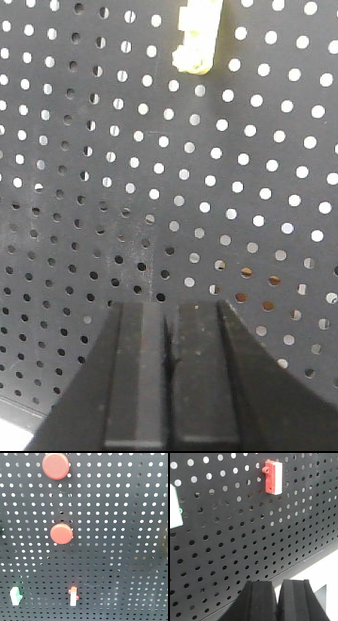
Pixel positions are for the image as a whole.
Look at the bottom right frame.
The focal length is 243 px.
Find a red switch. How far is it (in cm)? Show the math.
Location: (273, 476)
Edges: (272, 460), (272, 493)
Size in the image = 493 - 460 = 33 px
Actual size ~ 3.8 cm
Distance from the camera = focal length * actual size / size in the image = 243 * 3.8 / 33 = 28.0 cm
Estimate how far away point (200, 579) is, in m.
0.281
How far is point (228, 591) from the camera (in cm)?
31.0
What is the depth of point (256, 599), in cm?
8.9
